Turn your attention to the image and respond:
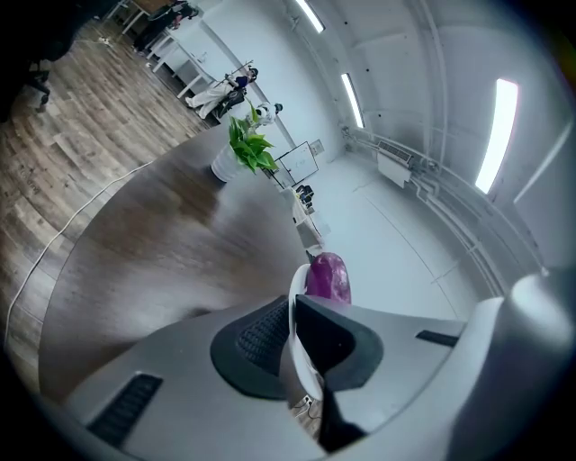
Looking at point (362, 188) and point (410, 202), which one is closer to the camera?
point (410, 202)

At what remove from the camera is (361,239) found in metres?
2.561

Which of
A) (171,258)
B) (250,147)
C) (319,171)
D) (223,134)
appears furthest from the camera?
(319,171)

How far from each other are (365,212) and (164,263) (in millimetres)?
3275

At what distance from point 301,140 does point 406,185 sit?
318.2 centimetres

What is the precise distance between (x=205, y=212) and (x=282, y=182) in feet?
14.382

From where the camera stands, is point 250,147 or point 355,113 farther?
point 355,113

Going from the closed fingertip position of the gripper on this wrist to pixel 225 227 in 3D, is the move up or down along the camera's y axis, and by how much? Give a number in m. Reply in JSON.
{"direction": "up", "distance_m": 0.059}

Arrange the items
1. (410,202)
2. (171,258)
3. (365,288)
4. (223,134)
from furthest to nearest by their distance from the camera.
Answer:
1. (410,202)
2. (365,288)
3. (223,134)
4. (171,258)

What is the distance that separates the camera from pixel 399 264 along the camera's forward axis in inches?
78.26

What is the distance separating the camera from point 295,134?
359.8cm

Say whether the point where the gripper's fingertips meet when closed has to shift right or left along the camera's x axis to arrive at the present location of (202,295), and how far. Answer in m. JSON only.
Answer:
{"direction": "left", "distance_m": 0.137}

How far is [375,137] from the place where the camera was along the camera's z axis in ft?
8.922

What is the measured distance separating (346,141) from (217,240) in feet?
17.334

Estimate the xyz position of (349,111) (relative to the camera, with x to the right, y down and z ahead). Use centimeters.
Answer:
(162.4, -322.7, 282.6)

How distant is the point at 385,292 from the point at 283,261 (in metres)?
2.327

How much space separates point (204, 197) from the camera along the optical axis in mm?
286

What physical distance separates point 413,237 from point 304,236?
7.437 ft

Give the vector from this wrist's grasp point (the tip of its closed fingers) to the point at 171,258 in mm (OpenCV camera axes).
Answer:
(-176, -12, 46)

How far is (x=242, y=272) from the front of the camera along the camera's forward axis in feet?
0.915

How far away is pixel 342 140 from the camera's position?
13.007ft

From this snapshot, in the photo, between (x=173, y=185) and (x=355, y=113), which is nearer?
(x=173, y=185)

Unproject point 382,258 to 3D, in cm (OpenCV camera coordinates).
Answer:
(168.2, 53.1, 218.5)

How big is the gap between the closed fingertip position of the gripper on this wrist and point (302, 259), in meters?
0.629

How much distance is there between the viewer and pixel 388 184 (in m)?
2.883

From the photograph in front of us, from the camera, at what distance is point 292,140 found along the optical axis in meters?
3.711

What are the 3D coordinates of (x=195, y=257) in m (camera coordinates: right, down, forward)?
(-0.154, 0.046, 0.195)
